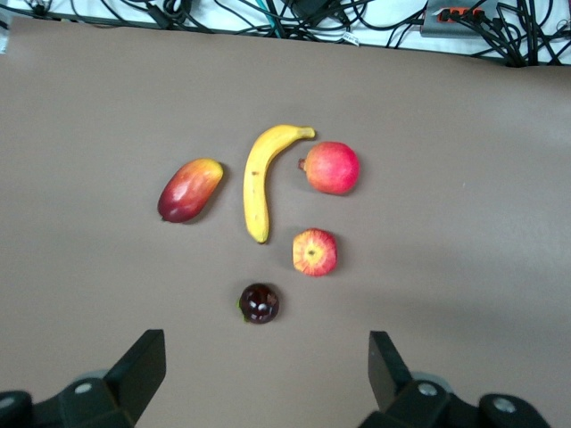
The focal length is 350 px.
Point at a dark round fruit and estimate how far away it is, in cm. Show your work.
Pixel: (259, 303)
Edge pixels: (238, 303), (278, 303)
Span in pixels = 278 - 238 = 40 px
True span: about 5.9 cm
Depth = focal length * true span / span in pixels = 350 * 5.9 / 40 = 51.6 cm
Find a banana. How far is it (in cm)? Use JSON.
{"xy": [278, 137], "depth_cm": 51.6}
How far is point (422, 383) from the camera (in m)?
0.106
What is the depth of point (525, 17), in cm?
49.1
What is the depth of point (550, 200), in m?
0.494
